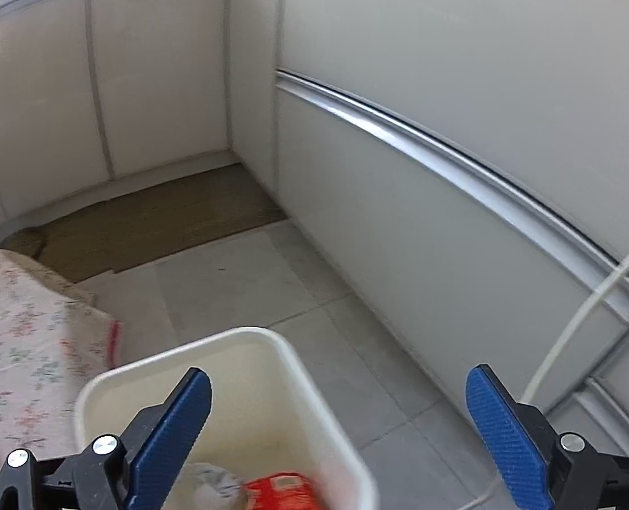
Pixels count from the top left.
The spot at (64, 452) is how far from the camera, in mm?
215
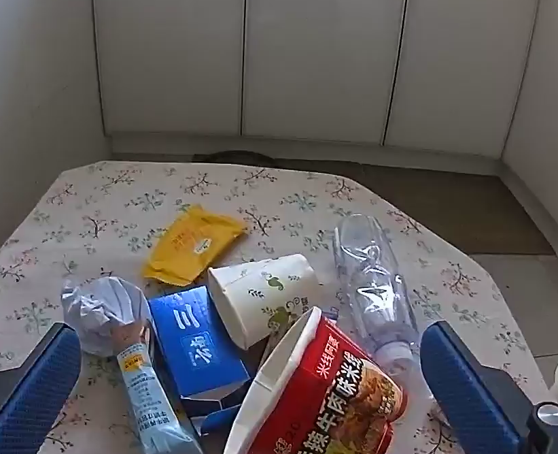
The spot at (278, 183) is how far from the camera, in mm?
585
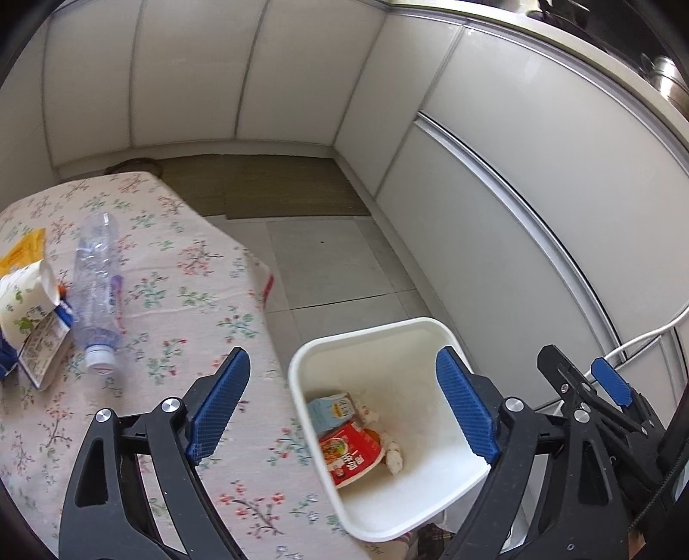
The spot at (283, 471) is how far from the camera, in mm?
177
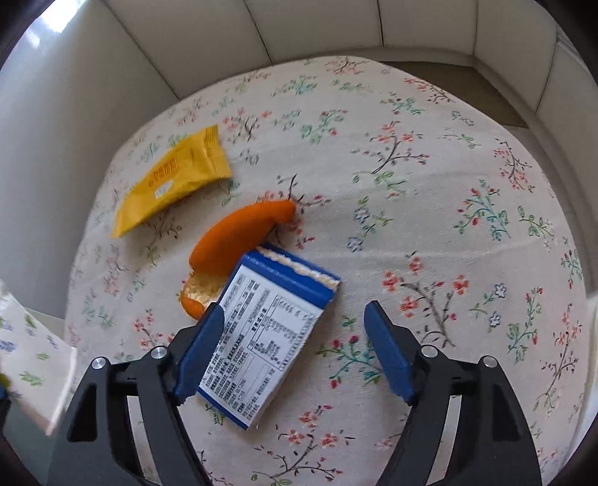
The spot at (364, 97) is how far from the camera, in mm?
181
